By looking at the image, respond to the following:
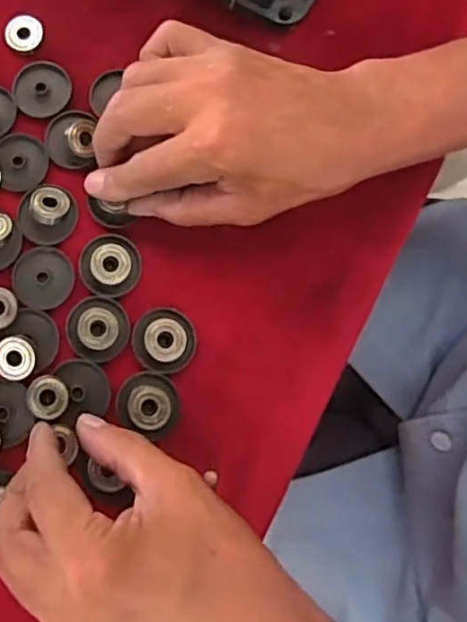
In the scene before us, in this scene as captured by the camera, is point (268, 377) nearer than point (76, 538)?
No

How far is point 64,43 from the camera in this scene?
1.114 ft

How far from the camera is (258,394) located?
0.357 meters

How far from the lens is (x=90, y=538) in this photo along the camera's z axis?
0.870 feet

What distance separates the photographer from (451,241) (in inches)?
19.22

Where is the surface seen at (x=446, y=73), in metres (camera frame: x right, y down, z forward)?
(0.101, -0.115, 0.311)

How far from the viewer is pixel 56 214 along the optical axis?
1.071 ft

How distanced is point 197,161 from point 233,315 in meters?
0.102

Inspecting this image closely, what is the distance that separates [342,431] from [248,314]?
18.7cm

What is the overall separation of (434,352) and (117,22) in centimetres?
30.5

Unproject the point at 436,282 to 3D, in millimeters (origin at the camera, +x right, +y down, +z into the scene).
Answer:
(136, -25, 482)

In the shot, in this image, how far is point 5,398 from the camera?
0.332 m

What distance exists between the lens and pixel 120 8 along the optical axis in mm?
343

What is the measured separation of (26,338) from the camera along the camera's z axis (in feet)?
1.081

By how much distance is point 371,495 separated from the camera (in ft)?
1.573

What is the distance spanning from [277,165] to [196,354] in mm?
113

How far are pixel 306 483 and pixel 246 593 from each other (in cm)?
21.0

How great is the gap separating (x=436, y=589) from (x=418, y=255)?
7.93 inches

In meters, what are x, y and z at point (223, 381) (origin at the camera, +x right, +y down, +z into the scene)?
(-0.008, 0.034, 0.353)
